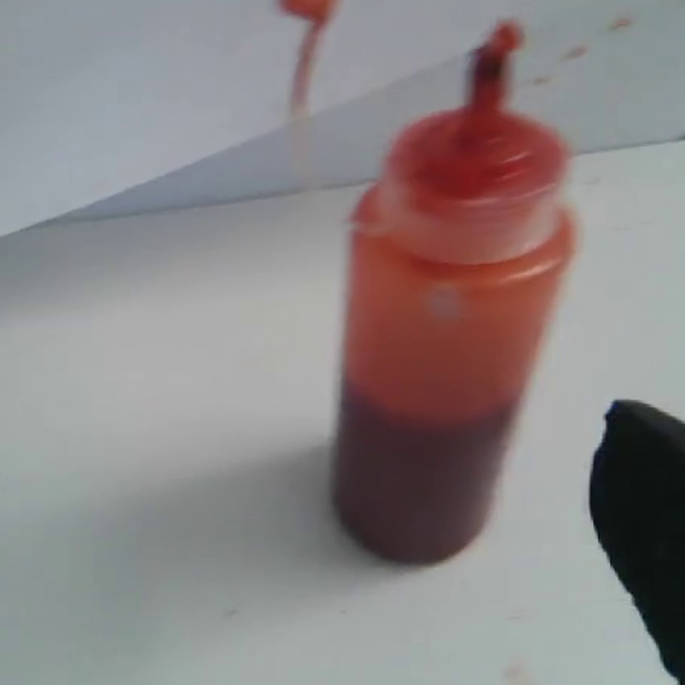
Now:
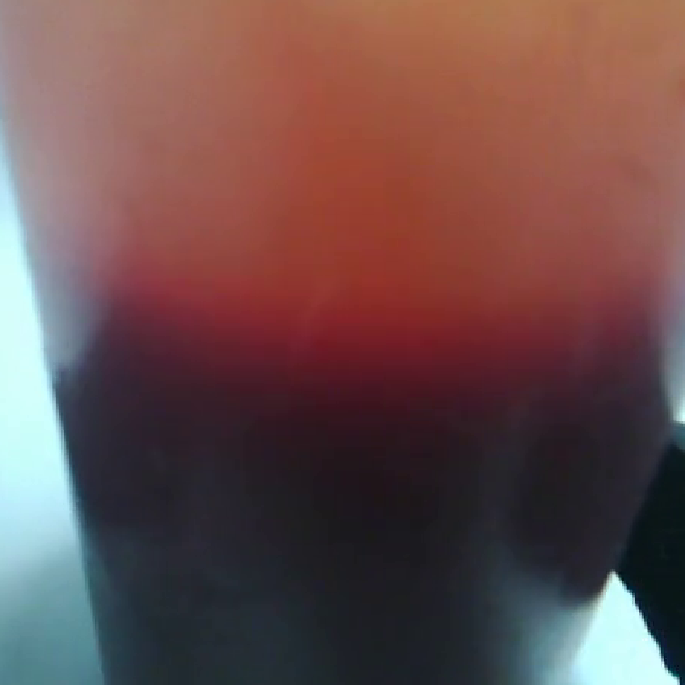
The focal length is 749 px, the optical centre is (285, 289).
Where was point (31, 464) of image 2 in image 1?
[287, 405]
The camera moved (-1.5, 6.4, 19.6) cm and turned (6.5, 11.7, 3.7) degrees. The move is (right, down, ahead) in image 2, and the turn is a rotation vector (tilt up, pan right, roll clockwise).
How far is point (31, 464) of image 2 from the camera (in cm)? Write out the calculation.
Match in image 1: (287, 405)
Lens distortion: small
Corrected for the turn = (287, 405) rotated by (-6.5, -11.7, -3.7) degrees = (141, 502)
Disparity in x = 141 − 31 = 110 px
Pixels from centre = 141 − 285 = -144 px
Depth = (focal length × move right − pixels from centre × move ahead) ÷ disparity = (749 × (-1.5) − (-144) × 19.6) ÷ 110 = (-1123.5 − (-2822.4)) ÷ 110 = 1698.9 ÷ 110 = 15.4 cm
